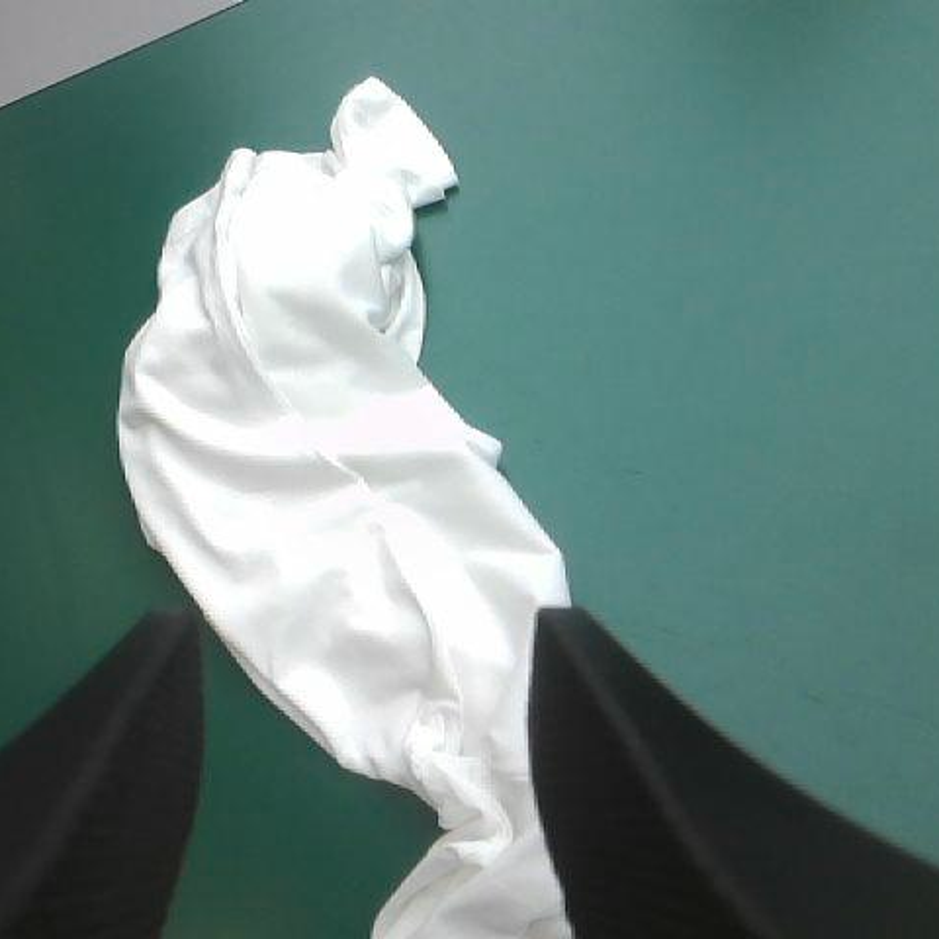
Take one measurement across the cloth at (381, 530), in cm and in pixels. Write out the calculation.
Real size ≈ 16.3 cm
Edge pixels: (186, 585), (512, 495)
Size in the image = sqrt((512 - 186)^2 + (585 - 495)^2) = 338 px
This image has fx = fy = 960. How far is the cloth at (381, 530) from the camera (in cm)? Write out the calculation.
Depth = focal length * real size / size in the image = 960 * 16.3 / 338 = 46.3 cm
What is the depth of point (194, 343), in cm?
49.6
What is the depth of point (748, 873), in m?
0.07
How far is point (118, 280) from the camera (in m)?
0.59
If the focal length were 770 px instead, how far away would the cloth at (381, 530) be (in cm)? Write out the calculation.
Depth = focal length * real size / size in the image = 770 * 16.3 / 338 = 37.1 cm
